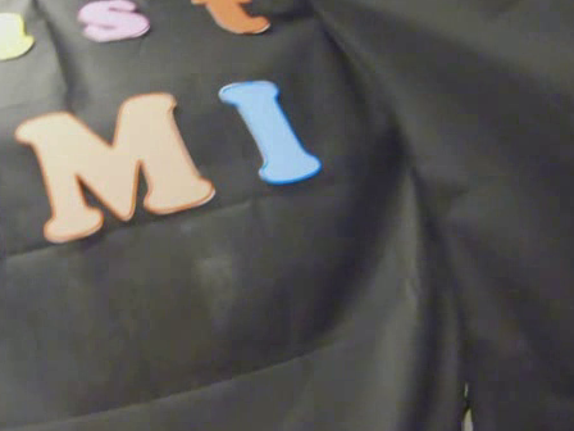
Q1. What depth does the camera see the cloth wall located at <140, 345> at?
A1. Around 65 centimetres

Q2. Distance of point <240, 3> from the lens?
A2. Around 113 centimetres

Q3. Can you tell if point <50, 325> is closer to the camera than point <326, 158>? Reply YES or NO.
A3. YES

